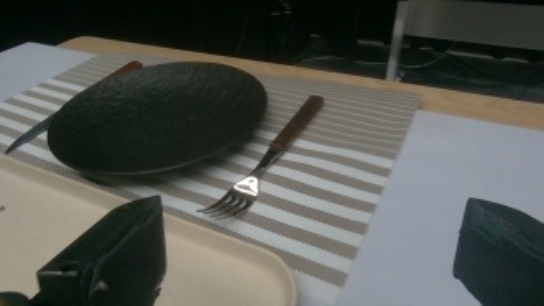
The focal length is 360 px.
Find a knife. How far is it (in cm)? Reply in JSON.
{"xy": [33, 134], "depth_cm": 36.5}
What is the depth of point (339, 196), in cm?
27.7
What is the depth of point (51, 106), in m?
0.413
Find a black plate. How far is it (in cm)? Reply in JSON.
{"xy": [156, 119], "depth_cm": 36.3}
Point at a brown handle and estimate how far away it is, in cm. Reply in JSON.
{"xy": [311, 106], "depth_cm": 36.2}
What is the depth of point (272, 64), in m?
0.516
